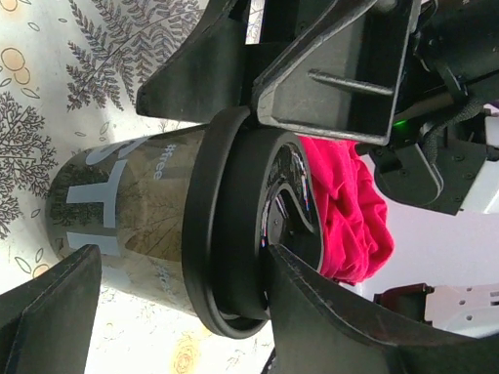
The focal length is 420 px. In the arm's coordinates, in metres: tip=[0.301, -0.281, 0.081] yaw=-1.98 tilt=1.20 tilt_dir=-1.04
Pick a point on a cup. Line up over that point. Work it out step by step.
Cup: pixel (182, 198)
Spot straight below the gripper: (182, 248)
Offset right in the image ≈ -0.009 m
Offset up in the image ≈ 0.018 m
Image right, in the arm's axes = (cos(yaw), sin(yaw)) = (cos(-1.98), sin(-1.98)) = (-0.398, -0.917)
Image up, in the arm's axes = (-sin(yaw), cos(yaw)) = (0.917, -0.398)
Move = offset right * image right + offset up * image up = -0.009 * (-0.398, -0.917) + 0.018 * (0.917, -0.398) = (0.020, 0.001) m
Target = tip + move = (0.301, -0.281) + (0.020, 0.001) = (0.321, -0.280) m
Distance to move = sqrt(0.020^2 + 0.001^2) = 0.02002 m
Lined up to begin with (within 0.02 m)? 0.02002 >= 0.02, so no
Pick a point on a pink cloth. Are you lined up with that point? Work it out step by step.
Pink cloth: pixel (352, 205)
Spot straight below the gripper: (182, 248)
Offset right in the image ≈ 0.425 m
Offset up in the image ≈ 0.000 m
Image right, in the arm's axes = (cos(yaw), sin(yaw)) = (cos(-1.98), sin(-1.98)) = (-0.398, -0.917)
Image up, in the arm's axes = (-sin(yaw), cos(yaw)) = (0.917, -0.398)
Move = offset right * image right + offset up * image up = 0.425 * (-0.398, -0.917) + 0.000 * (0.917, -0.398) = (-0.169, -0.390) m
Target = tip + move = (0.301, -0.281) + (-0.169, -0.390) = (0.132, -0.671) m
Distance to move = sqrt((-0.169)^2 + (-0.390)^2) = 0.425 m
Lined up (within 0.02 m)? 0.425 >= 0.02, so no
